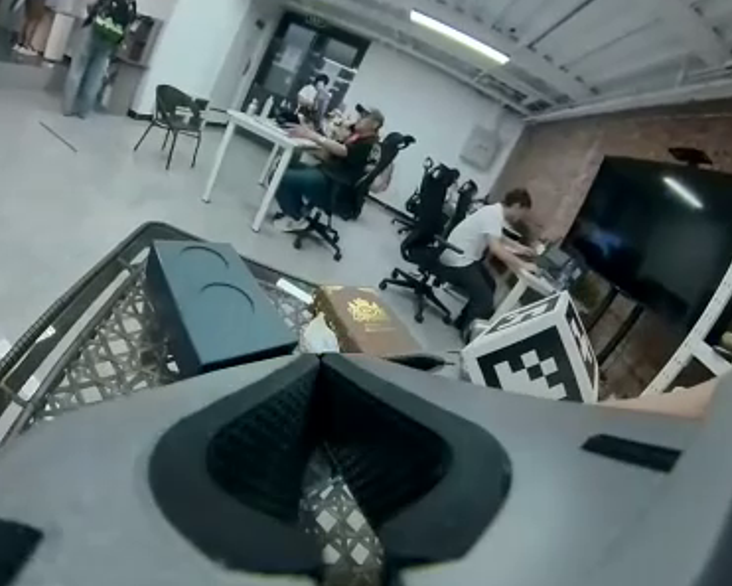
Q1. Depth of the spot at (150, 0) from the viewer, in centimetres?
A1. It's about 186.1 cm away.

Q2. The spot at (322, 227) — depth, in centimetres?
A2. 249.0 cm.

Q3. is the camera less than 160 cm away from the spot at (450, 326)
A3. no

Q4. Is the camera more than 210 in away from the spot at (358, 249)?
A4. no

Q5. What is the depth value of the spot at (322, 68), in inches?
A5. Depth: 156.9 in.

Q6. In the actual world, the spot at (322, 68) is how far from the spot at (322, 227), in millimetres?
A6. Just about 3512 mm.

